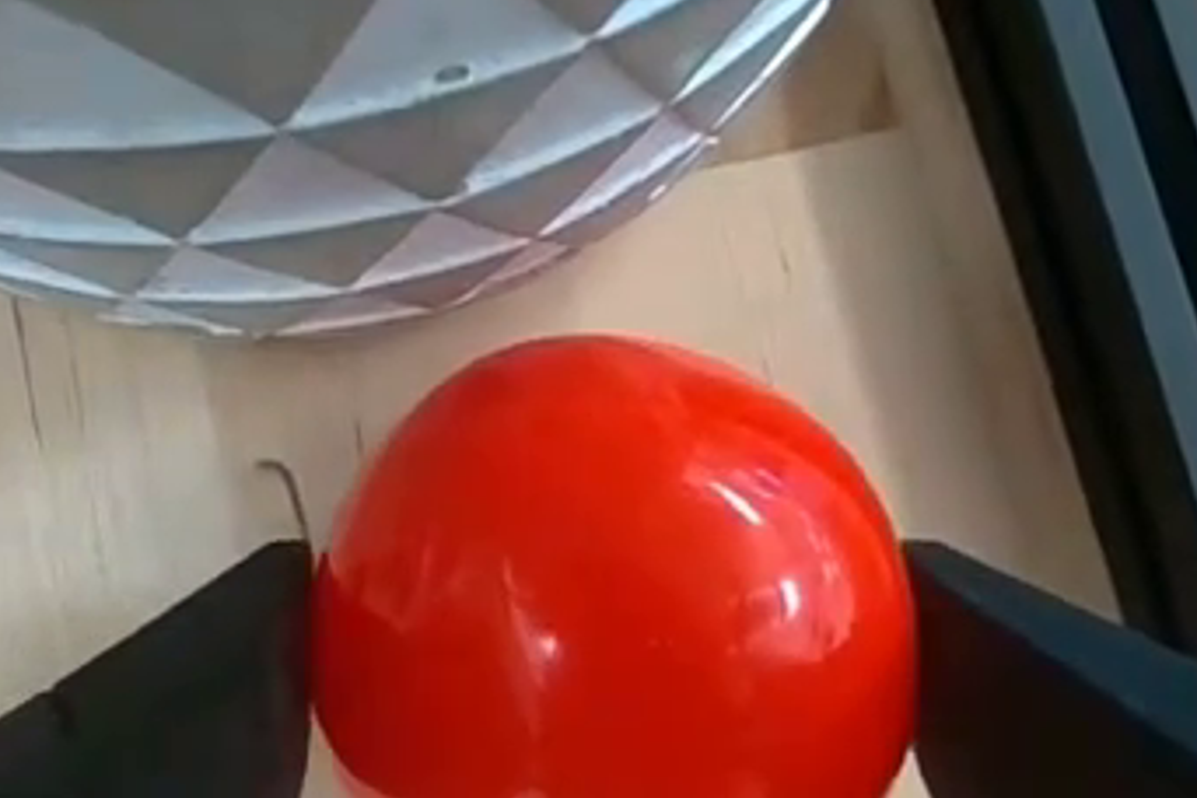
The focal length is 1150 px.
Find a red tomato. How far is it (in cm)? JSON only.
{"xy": [617, 638], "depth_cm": 8.5}
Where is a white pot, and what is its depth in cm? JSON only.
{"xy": [183, 15], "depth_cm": 4.9}
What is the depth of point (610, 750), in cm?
8.4
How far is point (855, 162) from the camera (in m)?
0.139
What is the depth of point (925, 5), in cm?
14.1
